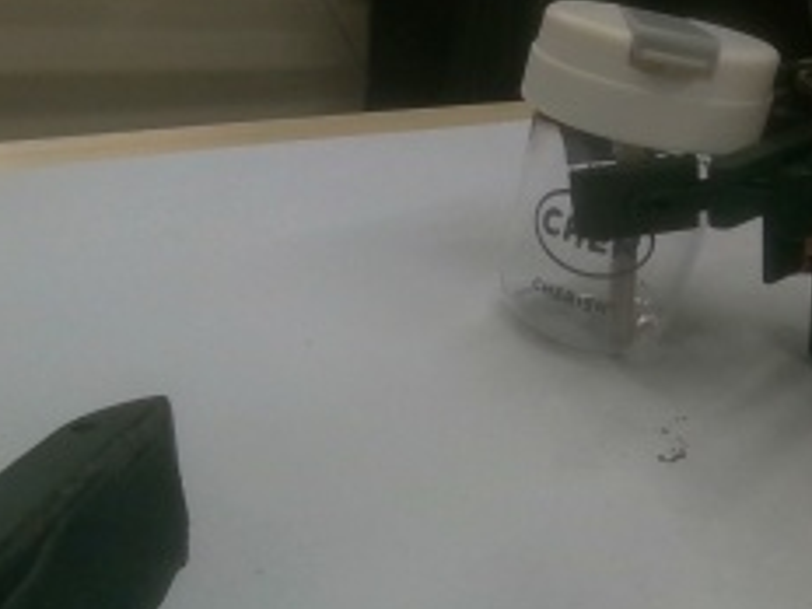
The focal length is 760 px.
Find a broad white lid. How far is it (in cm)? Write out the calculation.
Location: (652, 75)
Endpoints: (530, 58), (771, 103)
Size in pixels = √((771 - 530)² + (103 - 58)²) = 245 px
Physical size ≈ 7.7 cm
Depth = focal length × physical size / size in pixels = 760 × 7.7 / 245 = 23.9 cm
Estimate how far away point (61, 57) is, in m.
1.38
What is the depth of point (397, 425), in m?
0.24
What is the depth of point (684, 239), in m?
0.27
